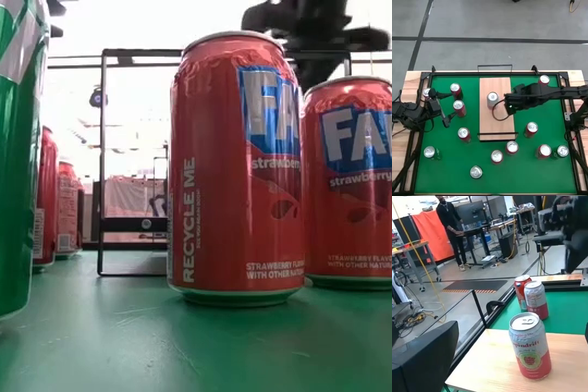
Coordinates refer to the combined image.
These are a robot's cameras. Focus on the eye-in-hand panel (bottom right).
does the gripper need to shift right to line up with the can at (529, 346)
yes
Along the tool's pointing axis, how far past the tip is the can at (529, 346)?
approx. 170 millimeters
